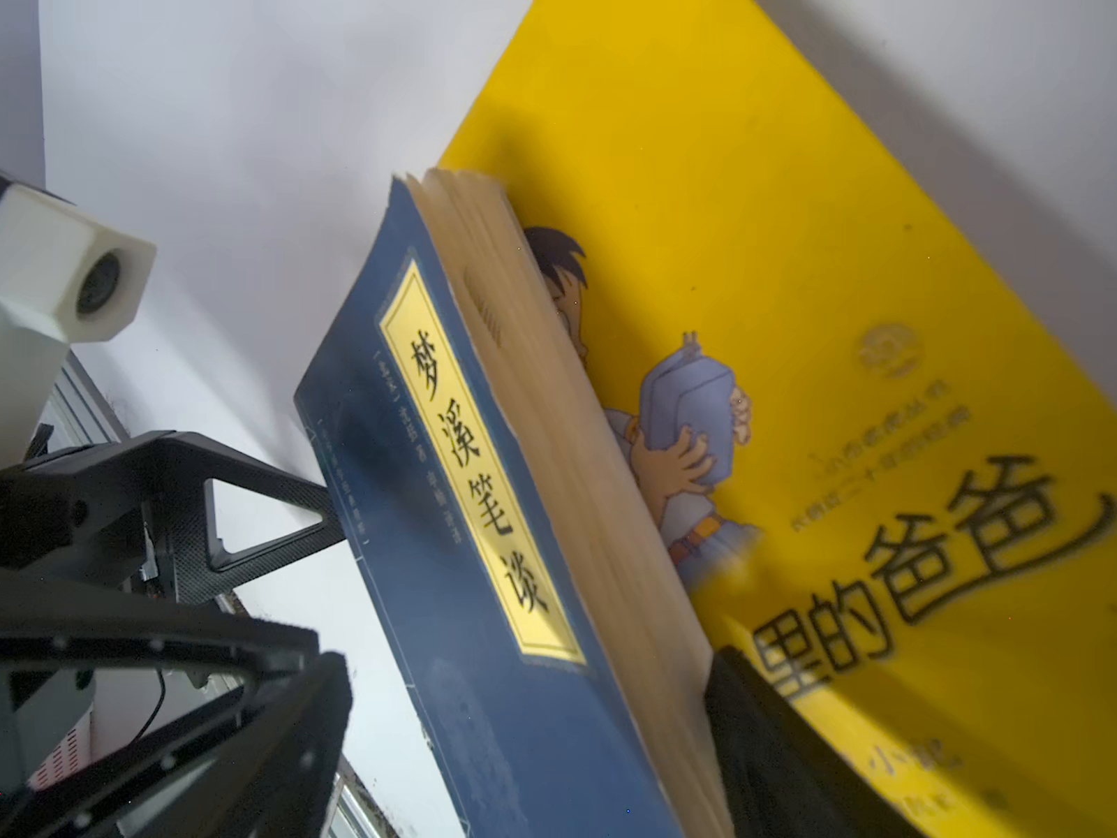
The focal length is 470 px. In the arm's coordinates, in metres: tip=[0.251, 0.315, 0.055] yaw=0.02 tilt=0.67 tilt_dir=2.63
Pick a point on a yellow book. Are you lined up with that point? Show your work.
Yellow book: pixel (868, 304)
Going straight down, the gripper lands at: (537, 665)
Error right in the image ≈ 0.051 m
Error up in the image ≈ 0.069 m
Image right, in the arm's axes = (cos(yaw), sin(yaw)) = (cos(0.02), sin(0.02)) = (1.000, 0.020)
Image up, in the arm's axes = (-sin(yaw), cos(yaw)) = (-0.020, 1.000)
Move = error right * image right + error up * image up = 0.051 * (1.000, 0.020) + 0.069 * (-0.020, 1.000) = (0.050, 0.070) m
Goal = tip + move = (0.251, 0.315) + (0.050, 0.070) = (0.301, 0.385) m
Distance to move = sqrt(0.050^2 + 0.070^2) = 0.086 m
Lined up (within 0.02 m)? 0.086 >= 0.02, so no
